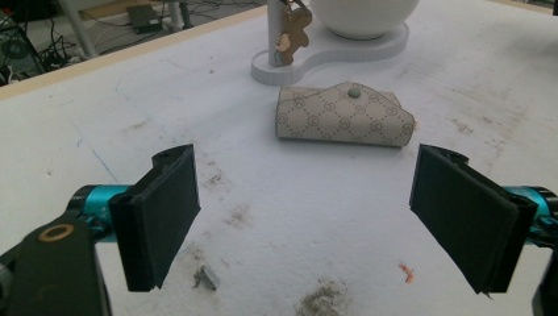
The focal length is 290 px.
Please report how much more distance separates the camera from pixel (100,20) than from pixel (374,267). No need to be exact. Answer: Along the optical axis, pixel (100,20) lies beyond pixel (374,267) by 184 centimetres.
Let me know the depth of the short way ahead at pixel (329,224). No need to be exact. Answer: Relative to the camera, the short way ahead at pixel (329,224) sits at a depth of 19 centimetres.
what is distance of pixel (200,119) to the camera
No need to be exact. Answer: The photo places pixel (200,119) at a depth of 27 centimetres.
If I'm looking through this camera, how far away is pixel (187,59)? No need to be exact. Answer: The camera is separated from pixel (187,59) by 35 centimetres.
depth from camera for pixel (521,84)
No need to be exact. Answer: In camera coordinates, pixel (521,84) has a depth of 32 centimetres.
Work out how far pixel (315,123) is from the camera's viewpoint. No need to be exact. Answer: Seen from the camera, pixel (315,123) lies at a depth of 23 centimetres.
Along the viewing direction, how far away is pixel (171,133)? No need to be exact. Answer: In camera coordinates, pixel (171,133) has a depth of 25 centimetres.
